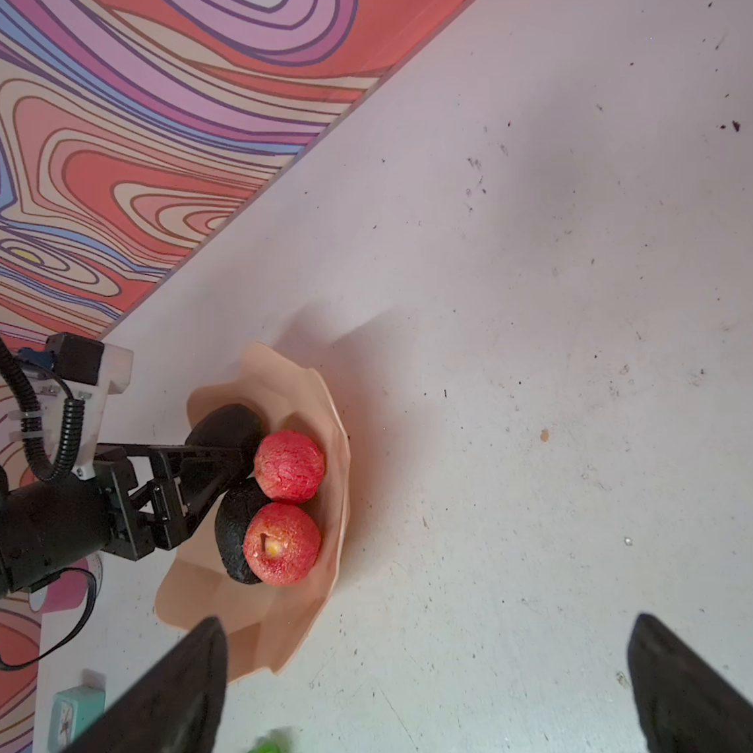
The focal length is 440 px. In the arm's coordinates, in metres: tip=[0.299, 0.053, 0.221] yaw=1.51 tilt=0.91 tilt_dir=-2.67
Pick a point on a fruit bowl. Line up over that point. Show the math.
Fruit bowl: pixel (268, 615)
Where the gripper would land: (612, 564)
Gap right in the image ≈ -0.273 m
Gap up in the image ≈ -0.047 m
Image right, in the arm's axes = (cos(yaw), sin(yaw)) = (cos(1.51), sin(1.51)) = (0.061, 0.998)
Image up, in the arm's axes = (-sin(yaw), cos(yaw)) = (-0.998, 0.061)
Move = gap right · image right + gap up · image up = -0.273 · (0.061, 0.998) + (-0.047) · (-0.998, 0.061) = (0.030, -0.275) m
New position = tip + move = (0.299, 0.053) + (0.030, -0.275) = (0.329, -0.222) m
Length of the move = √(0.030² + (-0.275)²) = 0.277 m
Lined up already (within 0.02 m)? 0.277 ≥ 0.02, so no
